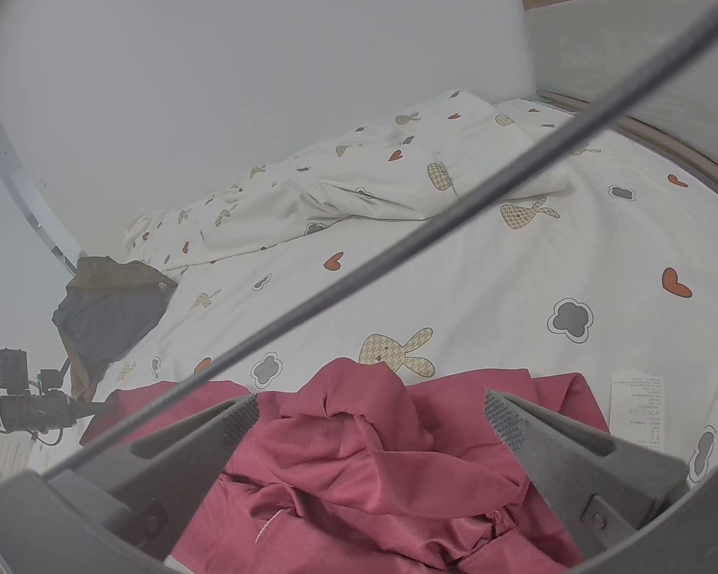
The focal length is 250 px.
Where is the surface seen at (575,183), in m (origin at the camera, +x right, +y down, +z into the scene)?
(0.339, -0.160, 0.298)

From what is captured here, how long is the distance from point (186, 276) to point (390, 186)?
0.62m

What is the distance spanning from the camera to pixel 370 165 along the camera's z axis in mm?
462

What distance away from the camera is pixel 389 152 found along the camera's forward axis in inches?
20.74

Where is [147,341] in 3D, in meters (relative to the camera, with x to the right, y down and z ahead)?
(-0.499, 0.133, 0.494)

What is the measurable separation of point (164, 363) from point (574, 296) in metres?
0.62

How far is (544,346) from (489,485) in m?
0.13

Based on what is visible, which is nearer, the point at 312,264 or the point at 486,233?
the point at 486,233

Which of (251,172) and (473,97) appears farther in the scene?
(251,172)

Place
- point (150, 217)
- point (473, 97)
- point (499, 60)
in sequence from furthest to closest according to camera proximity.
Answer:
point (150, 217)
point (499, 60)
point (473, 97)

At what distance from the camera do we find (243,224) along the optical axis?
22.83 inches

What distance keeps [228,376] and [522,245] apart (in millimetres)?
425

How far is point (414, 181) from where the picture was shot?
0.37m

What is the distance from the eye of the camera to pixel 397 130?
2.208ft

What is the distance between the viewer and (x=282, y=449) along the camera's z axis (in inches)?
6.72

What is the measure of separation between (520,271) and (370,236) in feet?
0.80

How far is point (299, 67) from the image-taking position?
690mm

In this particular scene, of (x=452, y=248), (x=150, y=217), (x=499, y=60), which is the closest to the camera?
(x=452, y=248)

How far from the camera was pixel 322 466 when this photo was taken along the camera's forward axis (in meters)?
0.15

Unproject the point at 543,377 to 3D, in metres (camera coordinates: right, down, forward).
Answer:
(0.142, 0.072, 0.163)

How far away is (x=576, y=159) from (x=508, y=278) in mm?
348

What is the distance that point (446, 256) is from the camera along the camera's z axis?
31.7 centimetres

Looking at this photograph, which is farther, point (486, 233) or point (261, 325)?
point (261, 325)
